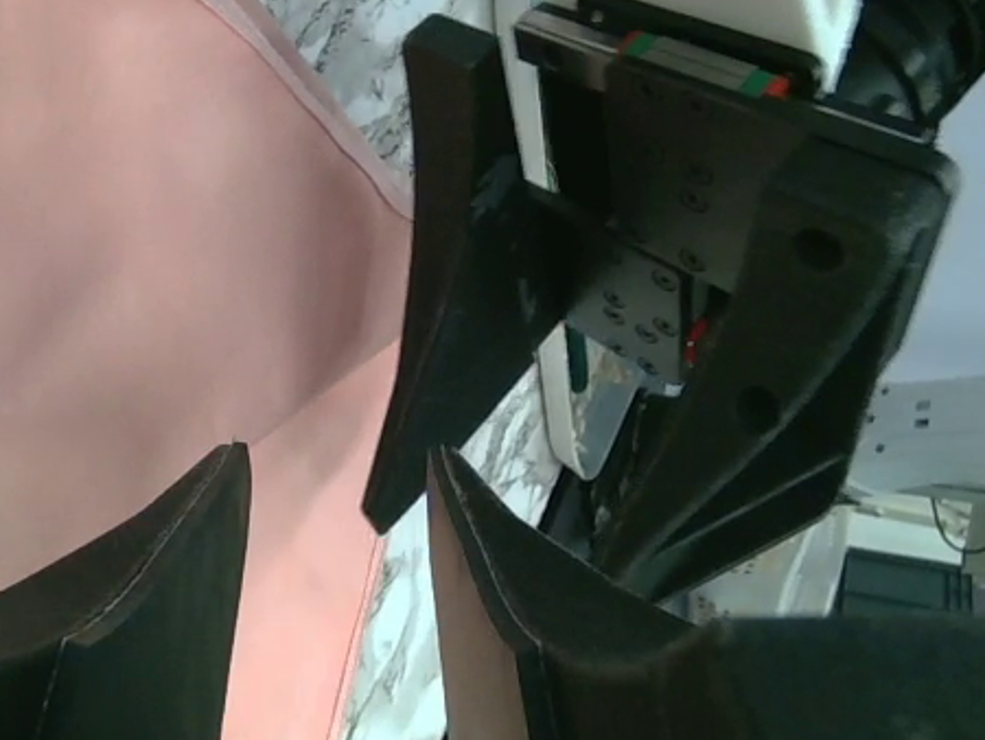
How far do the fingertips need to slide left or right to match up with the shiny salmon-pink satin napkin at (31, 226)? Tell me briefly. Should be 6.4 centimeters left.
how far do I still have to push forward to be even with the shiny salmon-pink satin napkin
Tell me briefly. 5.4 centimeters ahead.
